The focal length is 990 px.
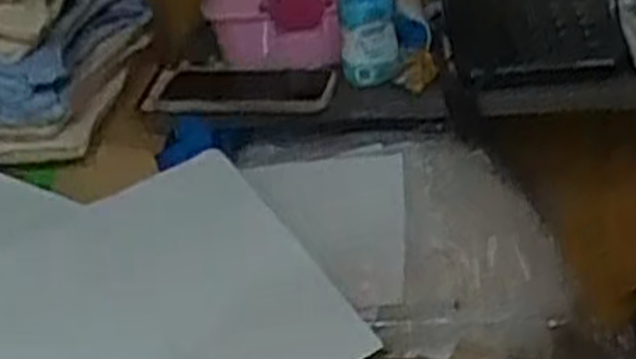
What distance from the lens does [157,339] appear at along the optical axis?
65.6cm

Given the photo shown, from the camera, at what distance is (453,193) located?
81.3 centimetres

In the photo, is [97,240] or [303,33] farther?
[303,33]

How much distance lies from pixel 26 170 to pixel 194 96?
17.3cm

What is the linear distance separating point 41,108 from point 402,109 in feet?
1.029

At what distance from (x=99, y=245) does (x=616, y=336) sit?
68.1 centimetres

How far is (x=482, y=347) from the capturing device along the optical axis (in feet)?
2.174

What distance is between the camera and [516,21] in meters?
0.921

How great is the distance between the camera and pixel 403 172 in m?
0.842

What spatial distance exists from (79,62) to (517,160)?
403 mm

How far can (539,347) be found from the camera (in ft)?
2.228

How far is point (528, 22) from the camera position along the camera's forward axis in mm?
917

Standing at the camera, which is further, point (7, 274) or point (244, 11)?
point (244, 11)

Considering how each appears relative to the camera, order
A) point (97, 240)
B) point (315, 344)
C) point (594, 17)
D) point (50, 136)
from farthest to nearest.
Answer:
point (594, 17), point (50, 136), point (97, 240), point (315, 344)

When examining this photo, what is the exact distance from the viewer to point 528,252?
30.01 inches

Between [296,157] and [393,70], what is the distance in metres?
0.133

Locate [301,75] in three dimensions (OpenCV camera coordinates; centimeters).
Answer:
(-1.5, -9.7, 93.3)

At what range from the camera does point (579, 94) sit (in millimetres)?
866

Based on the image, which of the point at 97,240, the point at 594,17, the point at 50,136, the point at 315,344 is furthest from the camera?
the point at 594,17

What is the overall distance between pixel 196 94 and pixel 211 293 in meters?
0.303

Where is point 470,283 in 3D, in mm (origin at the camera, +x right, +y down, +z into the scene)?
(109, 75, 710)

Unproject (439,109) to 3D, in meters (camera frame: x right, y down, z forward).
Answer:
(0.111, -0.064, 0.902)

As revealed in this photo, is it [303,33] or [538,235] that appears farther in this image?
[303,33]
